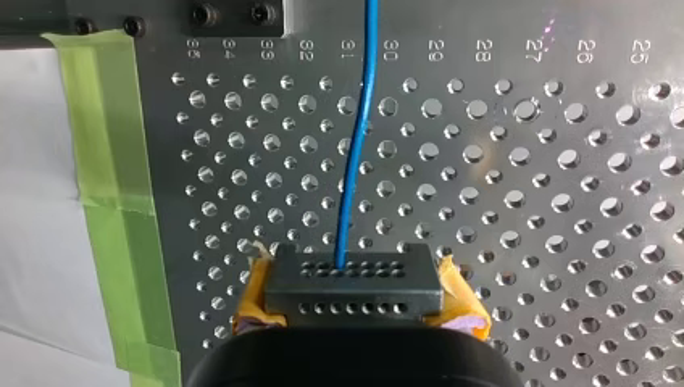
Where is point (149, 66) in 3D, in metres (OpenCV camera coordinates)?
(-0.101, -0.073, 0.253)

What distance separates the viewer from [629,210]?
0.696 ft

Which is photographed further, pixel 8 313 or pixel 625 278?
pixel 8 313

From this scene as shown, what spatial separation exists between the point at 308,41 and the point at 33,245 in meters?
0.23

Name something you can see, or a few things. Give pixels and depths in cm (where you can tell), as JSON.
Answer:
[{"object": "blue cable", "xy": [355, 152]}, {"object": "table", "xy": [565, 200], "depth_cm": 21.8}]

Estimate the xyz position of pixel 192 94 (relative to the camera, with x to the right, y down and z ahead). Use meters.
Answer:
(-0.078, -0.058, 0.251)

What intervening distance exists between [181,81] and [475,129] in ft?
0.49

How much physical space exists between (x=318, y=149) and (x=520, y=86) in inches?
3.82

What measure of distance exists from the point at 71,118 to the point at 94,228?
2.64 inches

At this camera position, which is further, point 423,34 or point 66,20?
point 66,20

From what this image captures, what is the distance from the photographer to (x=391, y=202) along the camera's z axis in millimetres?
241

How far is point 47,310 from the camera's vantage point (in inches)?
13.28

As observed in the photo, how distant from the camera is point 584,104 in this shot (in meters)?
0.20

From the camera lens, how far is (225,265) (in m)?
0.28

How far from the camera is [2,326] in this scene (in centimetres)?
35.9

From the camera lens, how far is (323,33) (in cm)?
22.3

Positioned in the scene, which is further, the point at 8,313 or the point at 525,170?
the point at 8,313

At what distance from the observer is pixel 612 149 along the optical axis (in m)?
0.21
